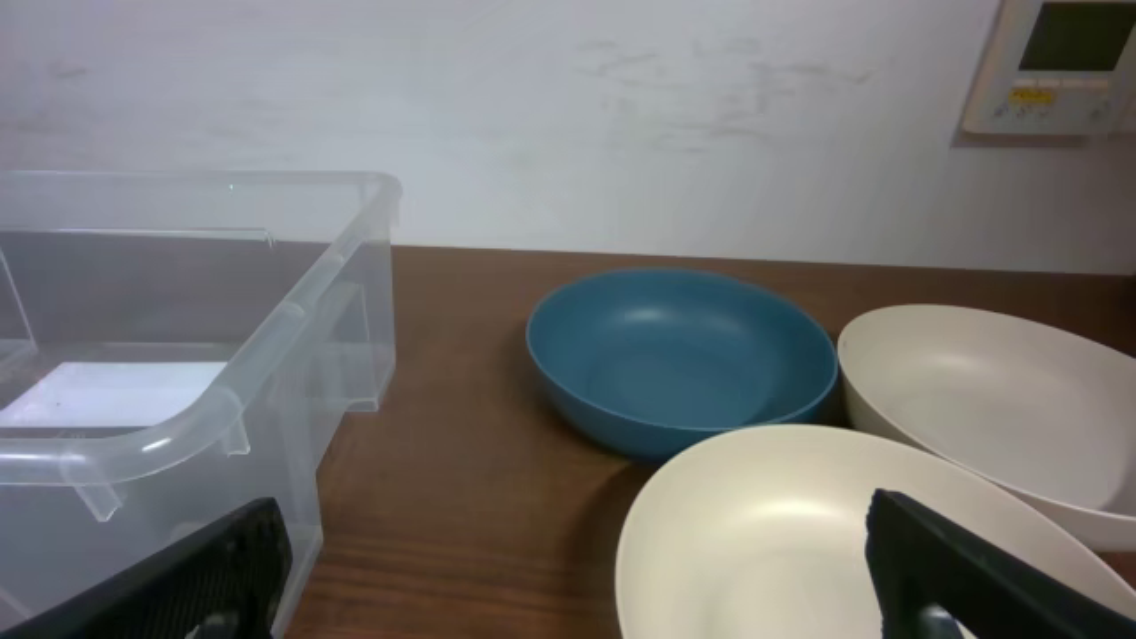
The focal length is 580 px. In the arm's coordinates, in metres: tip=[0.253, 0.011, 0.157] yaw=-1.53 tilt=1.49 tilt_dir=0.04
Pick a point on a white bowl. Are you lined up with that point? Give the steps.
White bowl: at (977, 384)
Where the gripper would land, going straight down: below the image
Gap right in the image ≈ 0.300 m
Gap up in the image ≈ 0.273 m
Image right, in the arm's axes = (cos(yaw), sin(yaw)) = (cos(-1.53), sin(-1.53)) = (0.041, -0.999)
Image up, in the arm's axes = (-sin(yaw), cos(yaw)) = (0.999, 0.041)
Move = gap right × image right + gap up × image up = 0.300 × (0.041, -0.999) + 0.273 × (0.999, 0.041) = (0.285, -0.289) m
Target = tip + move = (0.253, 0.011) + (0.285, -0.289) = (0.538, -0.278) m
Distance to move = √(0.285² + (-0.289)²) = 0.406 m
Lined up (within 0.02 m)? 0.406 ≥ 0.02, so no
